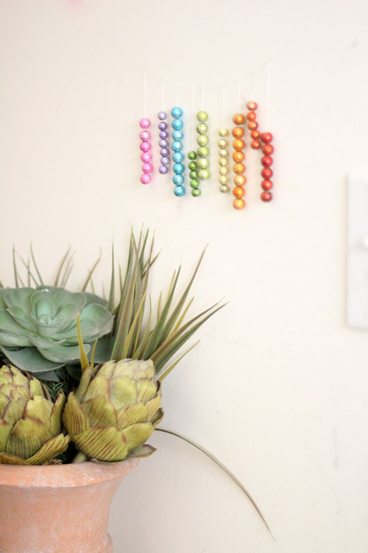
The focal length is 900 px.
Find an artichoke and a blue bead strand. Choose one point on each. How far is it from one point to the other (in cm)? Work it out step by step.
Artichoke: at (114, 410), depth ≈ 58.2 cm
Blue bead strand: at (177, 151), depth ≈ 67.5 cm
Gap in the image plane ≈ 18.5 cm
Depth gap = 67.5 - 58.2 = 9.3 cm
Total distance = sqrt(gap in the image plane^2 + depth gap^2) = sqrt(18.5^2 + 9.3^2) = 20.7 cm
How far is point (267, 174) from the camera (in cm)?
62.9
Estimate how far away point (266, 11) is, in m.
0.624
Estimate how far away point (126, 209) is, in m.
0.721
